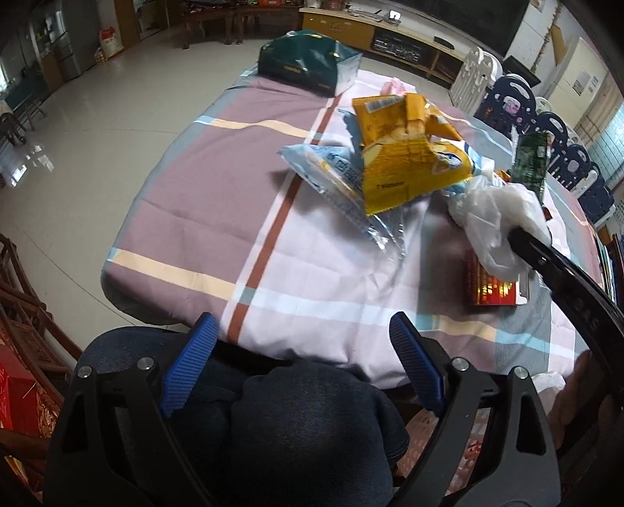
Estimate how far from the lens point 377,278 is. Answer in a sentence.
The estimated depth of point 377,278 from the camera is 193 mm.
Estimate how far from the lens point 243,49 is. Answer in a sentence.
The estimated depth of point 243,49 from the camera is 1511 mm.
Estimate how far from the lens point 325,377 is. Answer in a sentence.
The estimated depth of point 325,377 from the camera is 142 mm.
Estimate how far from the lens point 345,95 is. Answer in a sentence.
The estimated depth of point 345,95 from the camera is 328 mm.
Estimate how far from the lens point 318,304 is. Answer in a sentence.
The estimated depth of point 318,304 from the camera is 185 mm.
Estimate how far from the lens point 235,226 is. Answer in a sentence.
The estimated depth of point 235,226 from the camera is 209 mm.
